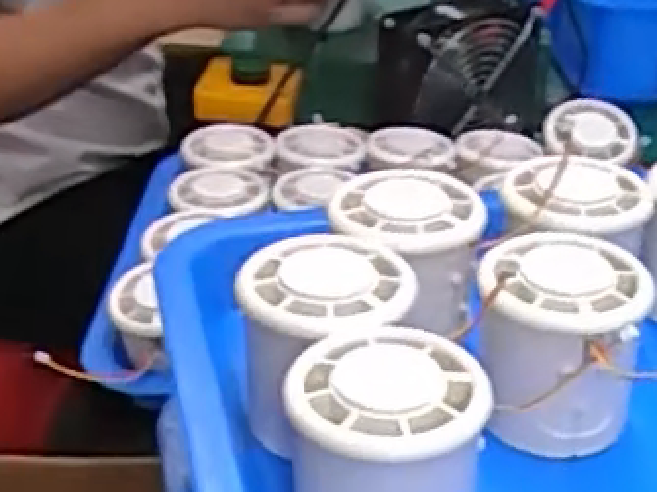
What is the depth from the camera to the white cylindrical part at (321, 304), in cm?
38.0
